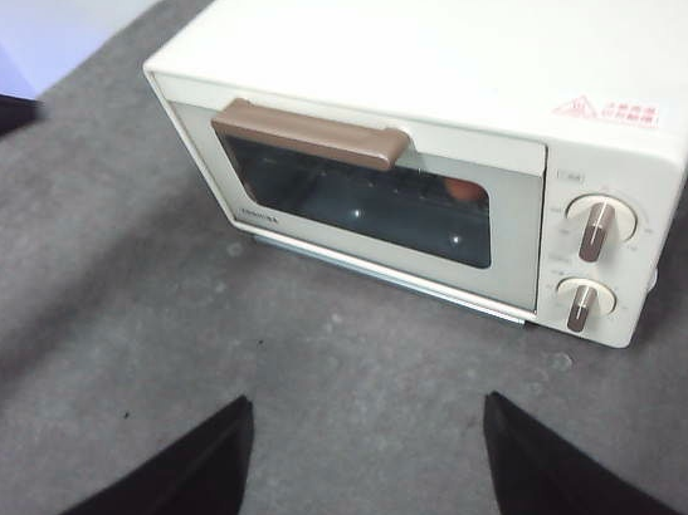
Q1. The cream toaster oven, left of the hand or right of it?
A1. right

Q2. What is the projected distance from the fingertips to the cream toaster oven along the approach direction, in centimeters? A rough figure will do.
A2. 22

